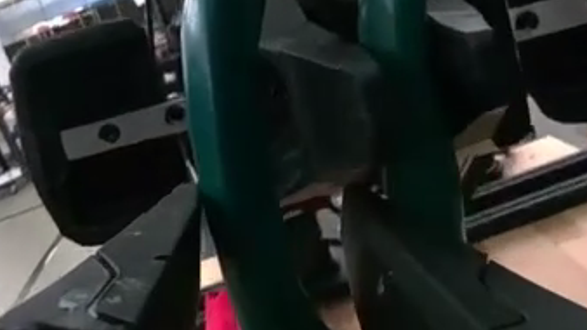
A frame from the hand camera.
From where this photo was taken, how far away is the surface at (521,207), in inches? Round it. 24 inches.
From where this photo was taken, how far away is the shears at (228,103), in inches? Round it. 4 inches.
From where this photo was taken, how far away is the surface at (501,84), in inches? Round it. 4 inches.
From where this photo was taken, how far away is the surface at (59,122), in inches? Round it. 6 inches.
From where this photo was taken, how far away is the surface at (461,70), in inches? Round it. 4 inches.
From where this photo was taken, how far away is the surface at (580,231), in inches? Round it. 23 inches.
